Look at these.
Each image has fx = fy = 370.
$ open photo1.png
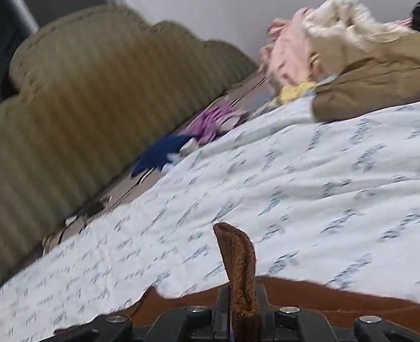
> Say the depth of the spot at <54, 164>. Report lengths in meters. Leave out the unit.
1.40
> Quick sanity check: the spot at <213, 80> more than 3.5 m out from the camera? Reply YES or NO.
NO.
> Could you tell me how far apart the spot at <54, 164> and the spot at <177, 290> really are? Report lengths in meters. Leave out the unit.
1.19
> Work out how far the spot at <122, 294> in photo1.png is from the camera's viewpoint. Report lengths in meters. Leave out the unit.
0.45
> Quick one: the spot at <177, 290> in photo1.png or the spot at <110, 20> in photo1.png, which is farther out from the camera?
spot at <110, 20> in photo1.png
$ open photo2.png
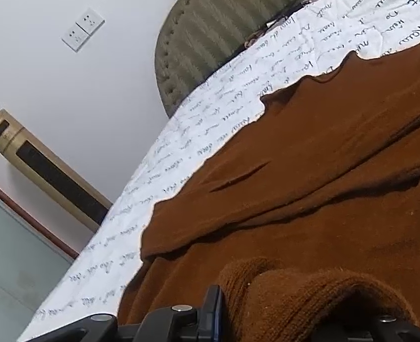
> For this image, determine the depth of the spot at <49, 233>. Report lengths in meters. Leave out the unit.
1.51
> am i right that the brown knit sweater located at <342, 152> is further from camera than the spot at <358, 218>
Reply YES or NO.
YES.
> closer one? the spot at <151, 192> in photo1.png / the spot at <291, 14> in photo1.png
spot at <151, 192> in photo1.png
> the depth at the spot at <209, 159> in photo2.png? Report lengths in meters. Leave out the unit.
0.55
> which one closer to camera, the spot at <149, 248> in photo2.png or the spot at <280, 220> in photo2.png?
spot at <280, 220> in photo2.png
